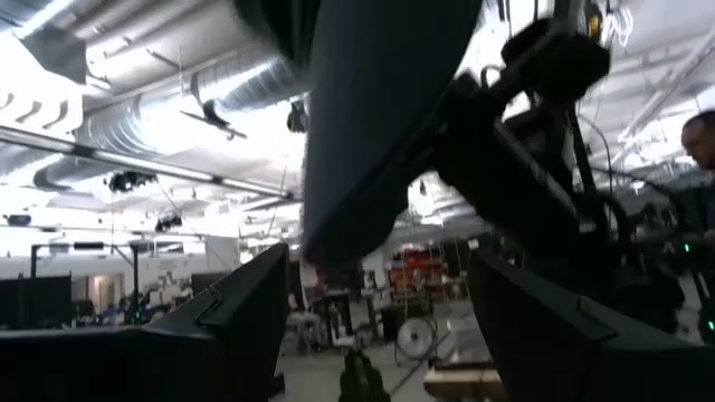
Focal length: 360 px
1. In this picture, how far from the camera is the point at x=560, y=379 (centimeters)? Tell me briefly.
Seen from the camera, the point at x=560, y=379 lies at a depth of 6.9 centimetres.
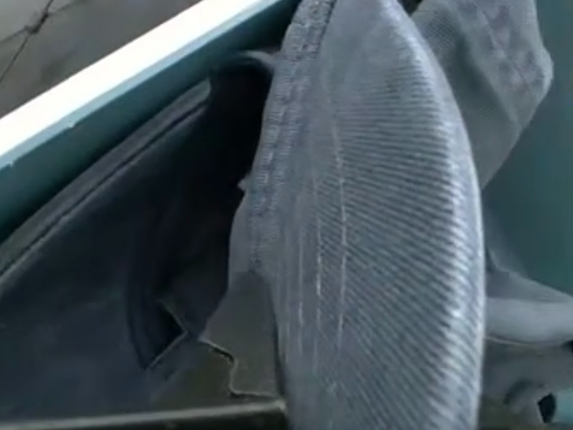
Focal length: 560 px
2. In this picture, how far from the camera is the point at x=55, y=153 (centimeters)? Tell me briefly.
Seen from the camera, the point at x=55, y=153 lies at a depth of 10.7 centimetres.
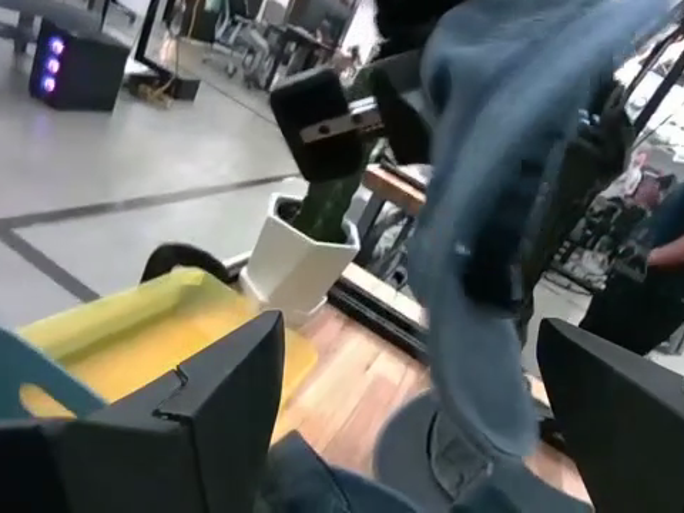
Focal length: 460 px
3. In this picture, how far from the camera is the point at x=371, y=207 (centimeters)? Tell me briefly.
Seen from the camera, the point at x=371, y=207 lies at a depth of 205.4 centimetres.
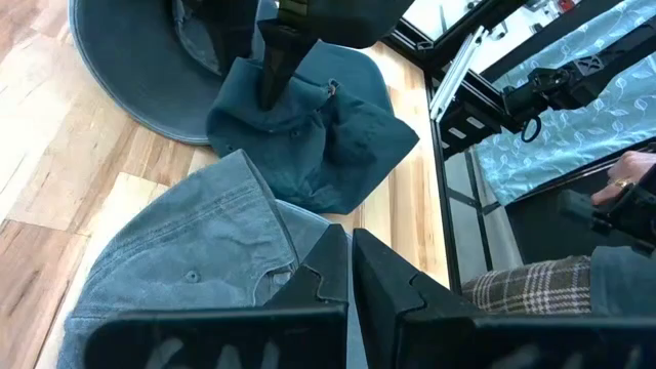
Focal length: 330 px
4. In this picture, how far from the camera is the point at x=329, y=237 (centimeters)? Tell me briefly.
Seen from the camera, the point at x=329, y=237 lies at a depth of 9.6 centimetres.
